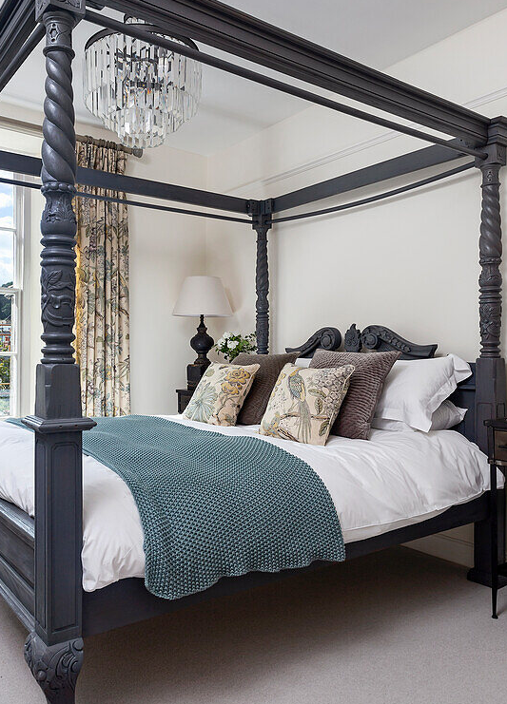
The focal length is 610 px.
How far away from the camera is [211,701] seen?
193 cm

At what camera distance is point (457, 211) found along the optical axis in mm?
3292

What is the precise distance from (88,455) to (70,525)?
670 mm

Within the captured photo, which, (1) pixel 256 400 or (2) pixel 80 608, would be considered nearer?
(2) pixel 80 608

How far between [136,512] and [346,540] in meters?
0.84

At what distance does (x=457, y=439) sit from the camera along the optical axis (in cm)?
284

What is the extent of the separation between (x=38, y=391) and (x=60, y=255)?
0.38 metres

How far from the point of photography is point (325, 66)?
2.16 meters

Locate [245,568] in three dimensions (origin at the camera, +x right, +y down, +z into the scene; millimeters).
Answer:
(-24, 666, 1897)

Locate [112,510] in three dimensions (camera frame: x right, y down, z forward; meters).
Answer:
(-0.40, 0.45, 1.73)

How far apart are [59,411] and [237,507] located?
2.11 feet

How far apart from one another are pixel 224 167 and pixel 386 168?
2025 millimetres

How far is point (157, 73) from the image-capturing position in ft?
9.16

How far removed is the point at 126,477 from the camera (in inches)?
75.3

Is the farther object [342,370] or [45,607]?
[342,370]

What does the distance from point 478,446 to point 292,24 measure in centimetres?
238

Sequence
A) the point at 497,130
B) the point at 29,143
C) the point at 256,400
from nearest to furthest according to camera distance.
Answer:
the point at 497,130 < the point at 256,400 < the point at 29,143

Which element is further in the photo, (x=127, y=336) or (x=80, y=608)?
(x=127, y=336)

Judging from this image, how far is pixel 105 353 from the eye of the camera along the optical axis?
4552 millimetres

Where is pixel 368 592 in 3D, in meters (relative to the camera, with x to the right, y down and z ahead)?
(0.53, 1.10, 2.83)

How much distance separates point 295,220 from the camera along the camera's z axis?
4.39 m

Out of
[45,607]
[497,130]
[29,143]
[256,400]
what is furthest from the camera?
[29,143]

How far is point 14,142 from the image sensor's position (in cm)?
425
